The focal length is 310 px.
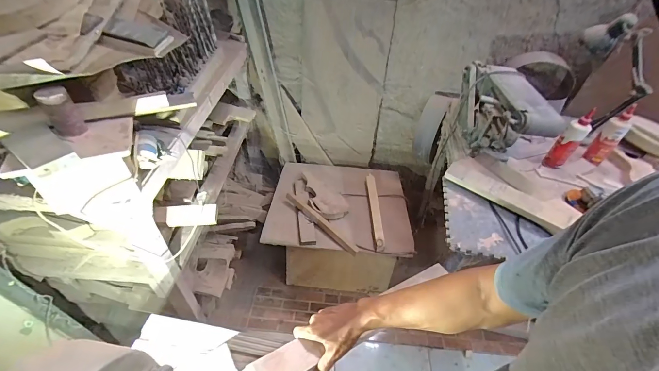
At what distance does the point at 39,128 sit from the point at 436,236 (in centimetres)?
158.8

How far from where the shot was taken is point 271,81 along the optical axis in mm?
1436

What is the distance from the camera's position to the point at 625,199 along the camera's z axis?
0.269 m

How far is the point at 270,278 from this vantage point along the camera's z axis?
147.4 cm

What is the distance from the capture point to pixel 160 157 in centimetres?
69.8

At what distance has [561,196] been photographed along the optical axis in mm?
1030

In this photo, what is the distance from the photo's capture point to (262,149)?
1717 millimetres

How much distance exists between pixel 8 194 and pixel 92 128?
0.861 feet

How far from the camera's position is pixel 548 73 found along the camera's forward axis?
1.399m

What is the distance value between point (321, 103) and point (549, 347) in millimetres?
1392

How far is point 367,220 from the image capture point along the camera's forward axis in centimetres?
134.8

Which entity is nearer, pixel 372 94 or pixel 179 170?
pixel 179 170

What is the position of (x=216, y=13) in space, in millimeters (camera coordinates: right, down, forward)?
(-467, -710, 1276)

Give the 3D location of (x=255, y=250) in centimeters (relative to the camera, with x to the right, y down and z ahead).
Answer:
(-37.4, 32.6, 154.9)

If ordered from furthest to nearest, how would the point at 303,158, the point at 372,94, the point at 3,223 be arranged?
1. the point at 303,158
2. the point at 372,94
3. the point at 3,223

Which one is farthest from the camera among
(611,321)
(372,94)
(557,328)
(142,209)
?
(372,94)

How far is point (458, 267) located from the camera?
1.028 metres

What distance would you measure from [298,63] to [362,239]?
85.0 cm

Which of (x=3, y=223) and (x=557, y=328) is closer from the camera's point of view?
(x=557, y=328)

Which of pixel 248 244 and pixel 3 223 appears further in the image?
pixel 248 244

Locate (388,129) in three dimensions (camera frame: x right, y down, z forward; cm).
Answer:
(32.2, -30.4, 167.2)

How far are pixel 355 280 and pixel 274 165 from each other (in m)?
0.807

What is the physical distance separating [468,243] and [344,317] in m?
0.471
